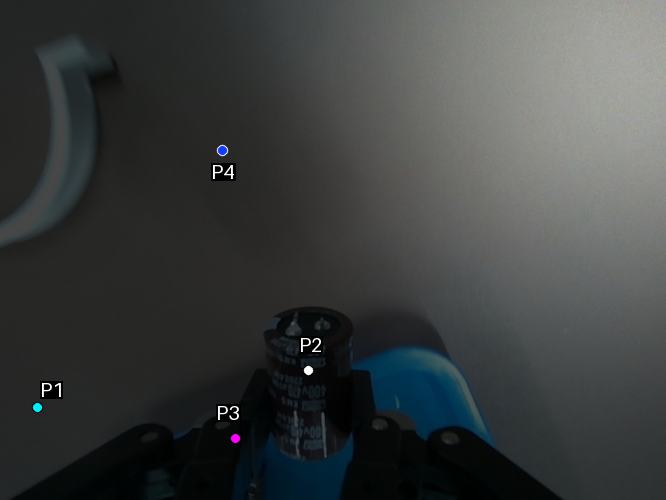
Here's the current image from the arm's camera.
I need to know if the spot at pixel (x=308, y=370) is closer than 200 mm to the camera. Yes
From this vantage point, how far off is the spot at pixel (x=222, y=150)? ~241 mm
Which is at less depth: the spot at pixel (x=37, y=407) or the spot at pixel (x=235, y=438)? The spot at pixel (x=235, y=438)
